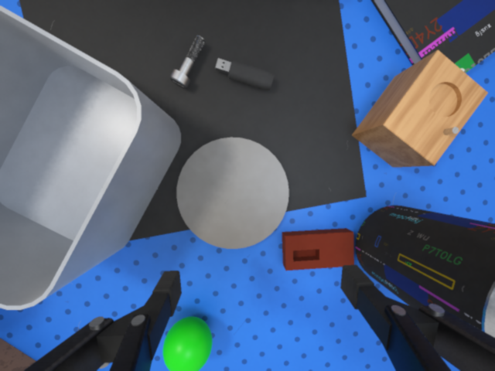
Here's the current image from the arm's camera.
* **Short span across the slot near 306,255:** 1.0cm
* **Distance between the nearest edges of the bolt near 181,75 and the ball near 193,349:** 19.6cm
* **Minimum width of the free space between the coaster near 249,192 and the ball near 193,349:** 6.3cm
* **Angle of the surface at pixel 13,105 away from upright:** 0 deg
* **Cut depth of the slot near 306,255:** 0.9cm
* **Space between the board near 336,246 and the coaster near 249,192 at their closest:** 0.8cm
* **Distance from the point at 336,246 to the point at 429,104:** 13.1cm
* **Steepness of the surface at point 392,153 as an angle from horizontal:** 90 deg
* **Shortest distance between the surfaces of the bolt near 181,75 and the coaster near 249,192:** 4.9cm
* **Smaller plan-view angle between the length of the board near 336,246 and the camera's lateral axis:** 3 deg
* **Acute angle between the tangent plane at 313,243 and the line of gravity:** 90 deg
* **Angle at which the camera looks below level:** 86 deg
